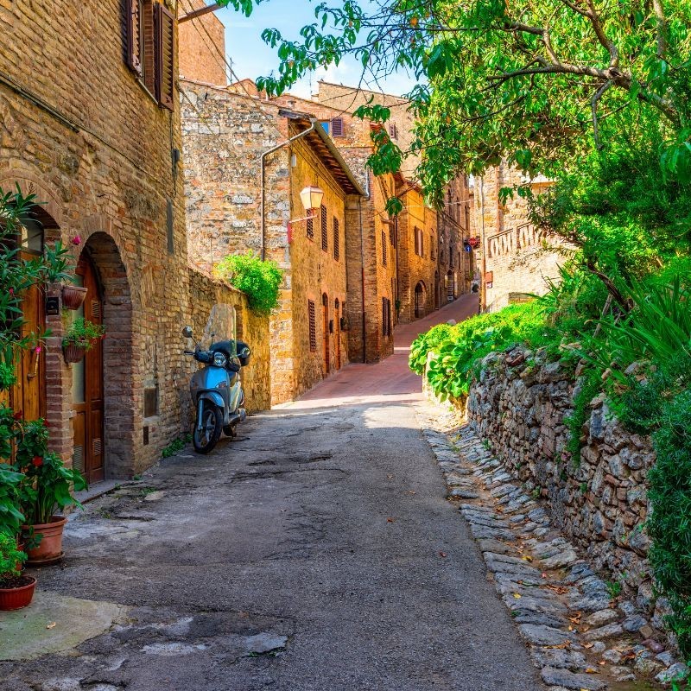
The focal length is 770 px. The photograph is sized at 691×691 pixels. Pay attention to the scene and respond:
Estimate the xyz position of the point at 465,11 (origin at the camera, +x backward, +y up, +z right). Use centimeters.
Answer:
(-807, 350, 125)

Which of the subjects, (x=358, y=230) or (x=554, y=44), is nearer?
(x=554, y=44)

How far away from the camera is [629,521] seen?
149 inches

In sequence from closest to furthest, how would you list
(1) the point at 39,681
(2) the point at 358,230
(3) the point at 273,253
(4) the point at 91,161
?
(1) the point at 39,681, (4) the point at 91,161, (3) the point at 273,253, (2) the point at 358,230

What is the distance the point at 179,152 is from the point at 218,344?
2484 mm

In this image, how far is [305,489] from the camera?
22.5 feet

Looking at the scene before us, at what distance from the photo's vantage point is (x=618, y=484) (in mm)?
3996

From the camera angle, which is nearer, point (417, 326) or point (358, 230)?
point (358, 230)

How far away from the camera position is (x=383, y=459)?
841cm

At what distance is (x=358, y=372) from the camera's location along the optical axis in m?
23.7

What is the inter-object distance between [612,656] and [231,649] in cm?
163

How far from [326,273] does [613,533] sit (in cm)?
1844

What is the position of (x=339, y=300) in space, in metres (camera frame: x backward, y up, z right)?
(-24.75, 1.46, -0.18)

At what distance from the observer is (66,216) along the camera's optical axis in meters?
6.21

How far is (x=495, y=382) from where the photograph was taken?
8.55 m

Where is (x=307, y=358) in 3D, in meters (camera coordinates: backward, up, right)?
(-19.45, -0.34, -0.95)

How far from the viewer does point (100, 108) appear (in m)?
7.05

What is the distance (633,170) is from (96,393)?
5278 millimetres

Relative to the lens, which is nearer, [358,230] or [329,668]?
[329,668]

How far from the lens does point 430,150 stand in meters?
6.83

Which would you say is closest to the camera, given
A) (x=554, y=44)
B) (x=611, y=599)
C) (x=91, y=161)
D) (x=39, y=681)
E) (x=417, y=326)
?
(x=39, y=681)

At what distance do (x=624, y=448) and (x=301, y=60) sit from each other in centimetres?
357

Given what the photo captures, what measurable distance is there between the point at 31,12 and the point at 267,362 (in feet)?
34.2
